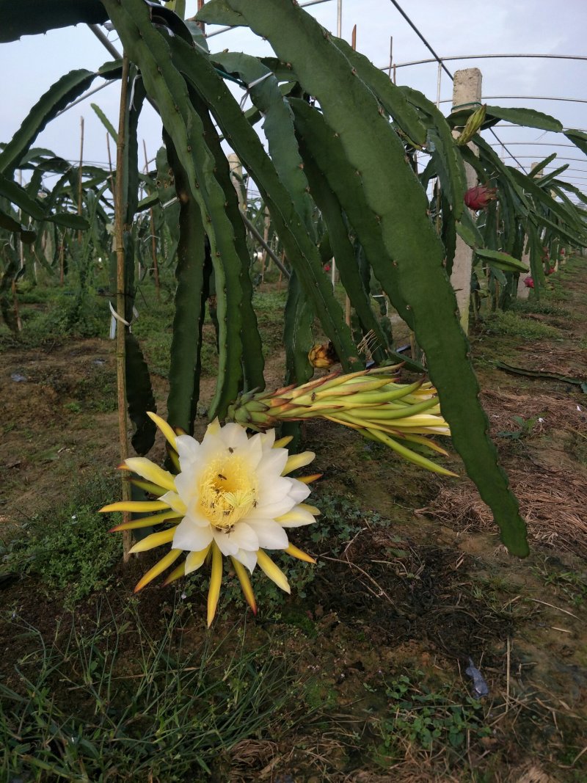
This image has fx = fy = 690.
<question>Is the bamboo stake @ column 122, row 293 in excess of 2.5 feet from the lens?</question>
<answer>yes</answer>
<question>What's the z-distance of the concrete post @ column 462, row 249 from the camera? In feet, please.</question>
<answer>The image puts the concrete post @ column 462, row 249 at a depth of 11.9 feet.</answer>
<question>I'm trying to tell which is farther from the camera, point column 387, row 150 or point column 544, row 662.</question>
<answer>Comparing how far point column 387, row 150 and point column 544, row 662 are from the camera, the farther is point column 544, row 662.</answer>
